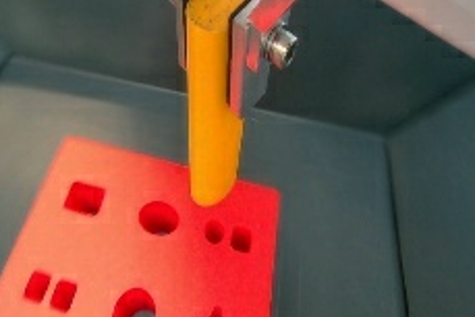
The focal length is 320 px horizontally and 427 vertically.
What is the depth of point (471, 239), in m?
0.284
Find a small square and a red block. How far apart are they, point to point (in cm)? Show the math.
Small square: pixel (86, 199), depth ≈ 33.5 cm
Red block: pixel (110, 237), depth ≈ 29.3 cm
Difference in the image plane ≈ 4.3 cm
Depth difference = 33.5 - 29.3 = 4.2 cm
Total distance = √(difference in the image plane² + depth difference²) = √(4.3² + 4.2²) = 6.0 cm
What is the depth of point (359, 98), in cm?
38.9
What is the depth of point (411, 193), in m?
0.345
